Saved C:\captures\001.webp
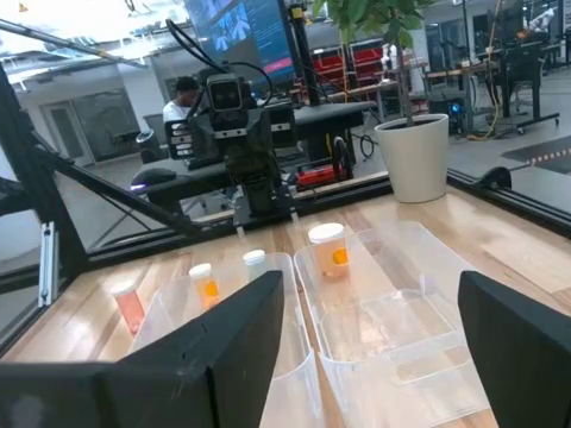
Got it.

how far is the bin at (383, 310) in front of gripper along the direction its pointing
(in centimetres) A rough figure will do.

24 cm

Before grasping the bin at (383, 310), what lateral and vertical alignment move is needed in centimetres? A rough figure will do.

right: 5 cm and down: 17 cm

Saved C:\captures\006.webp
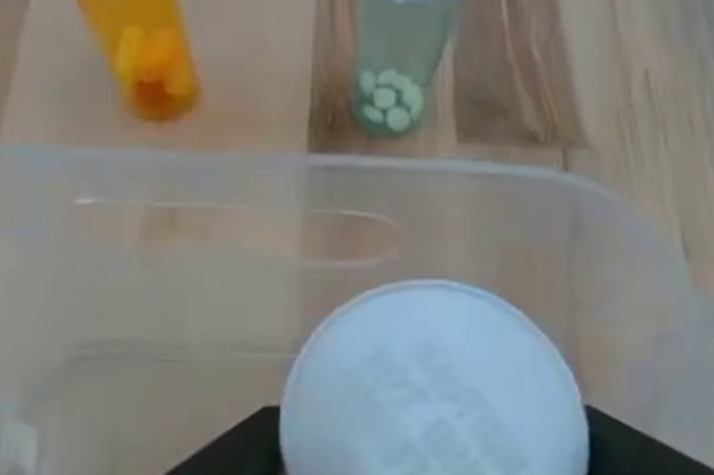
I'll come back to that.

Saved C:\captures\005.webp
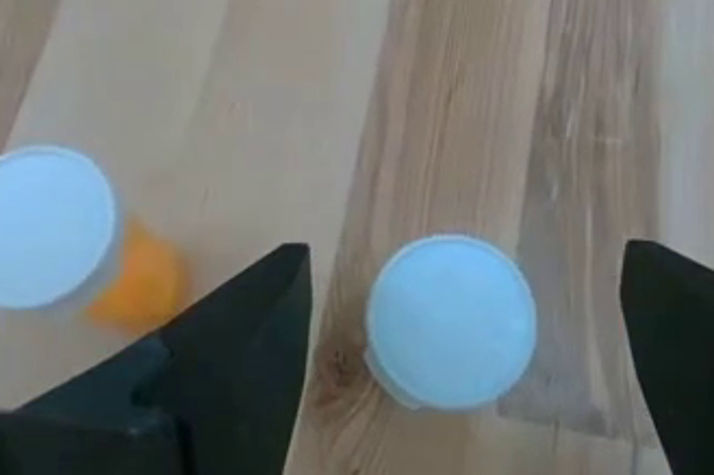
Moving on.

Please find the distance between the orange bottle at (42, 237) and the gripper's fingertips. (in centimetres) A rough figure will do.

6 cm

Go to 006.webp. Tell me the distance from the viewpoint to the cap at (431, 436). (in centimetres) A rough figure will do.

8 cm

